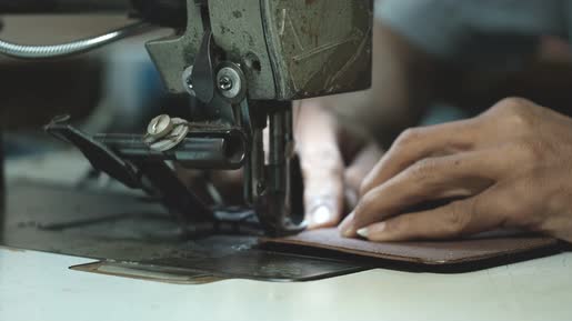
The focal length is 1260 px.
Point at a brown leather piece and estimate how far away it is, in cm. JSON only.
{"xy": [424, 247], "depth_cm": 72.4}
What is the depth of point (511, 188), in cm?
73.5
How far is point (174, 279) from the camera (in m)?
0.677
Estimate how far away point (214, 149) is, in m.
0.691
